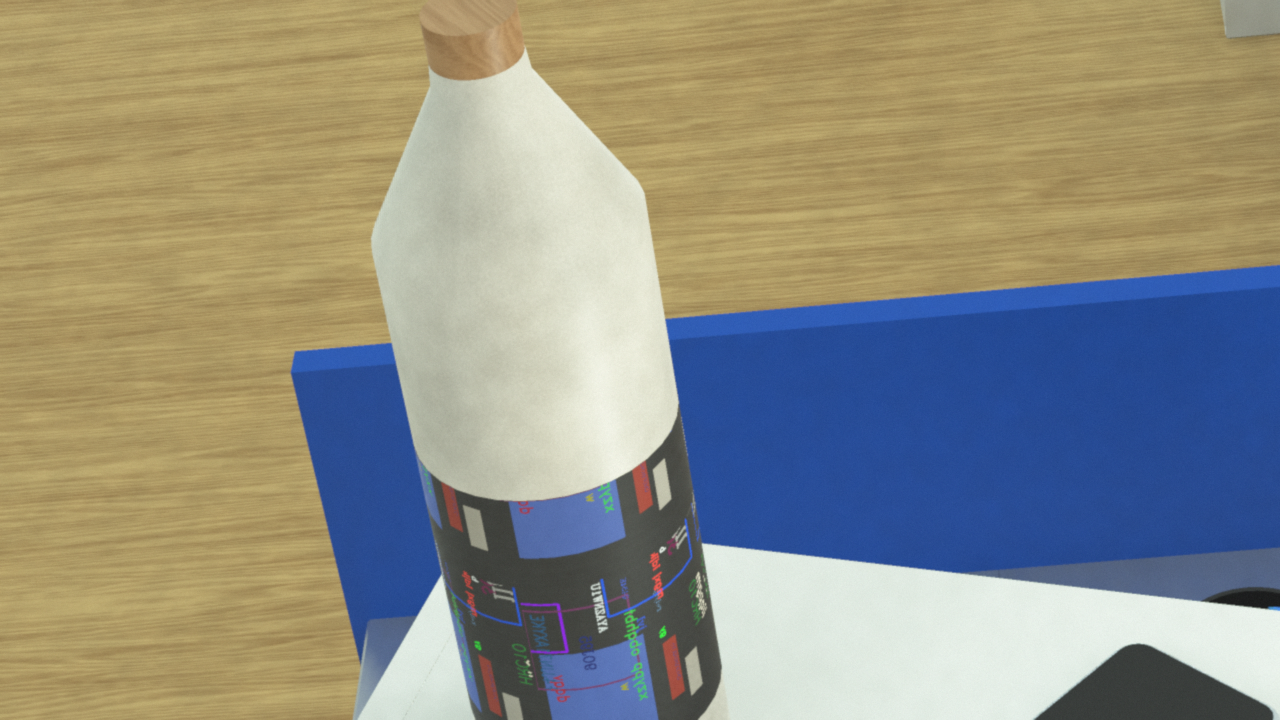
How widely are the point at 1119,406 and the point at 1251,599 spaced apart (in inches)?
6.78

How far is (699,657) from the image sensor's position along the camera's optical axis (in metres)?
1.251

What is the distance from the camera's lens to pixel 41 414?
3.787m

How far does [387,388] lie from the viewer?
6.717 feet

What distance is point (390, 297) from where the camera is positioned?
1.162 m

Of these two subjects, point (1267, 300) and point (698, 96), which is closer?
point (1267, 300)

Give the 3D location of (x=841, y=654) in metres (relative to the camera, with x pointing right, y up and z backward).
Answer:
(0.073, -0.106, -1.338)

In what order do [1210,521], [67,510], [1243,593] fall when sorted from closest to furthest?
[1243,593]
[1210,521]
[67,510]

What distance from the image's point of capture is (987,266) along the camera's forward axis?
3.769 metres

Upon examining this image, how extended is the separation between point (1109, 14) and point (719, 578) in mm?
2827

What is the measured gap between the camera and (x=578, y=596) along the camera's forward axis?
1.205 m

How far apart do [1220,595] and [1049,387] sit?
0.183 meters

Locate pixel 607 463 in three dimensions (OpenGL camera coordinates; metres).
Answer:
(-0.010, -0.033, -1.180)

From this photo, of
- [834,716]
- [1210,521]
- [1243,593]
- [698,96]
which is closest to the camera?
[834,716]

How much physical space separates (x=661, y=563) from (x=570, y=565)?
0.034 m

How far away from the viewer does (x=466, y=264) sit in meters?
1.136

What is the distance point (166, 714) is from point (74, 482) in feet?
1.276

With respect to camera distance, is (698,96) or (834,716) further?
(698,96)

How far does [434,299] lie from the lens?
114.2 centimetres

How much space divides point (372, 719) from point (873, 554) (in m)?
0.794

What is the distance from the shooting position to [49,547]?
3.605 m

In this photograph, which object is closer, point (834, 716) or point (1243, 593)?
point (834, 716)

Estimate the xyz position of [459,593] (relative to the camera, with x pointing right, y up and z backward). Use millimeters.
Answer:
(-60, -77, -1228)
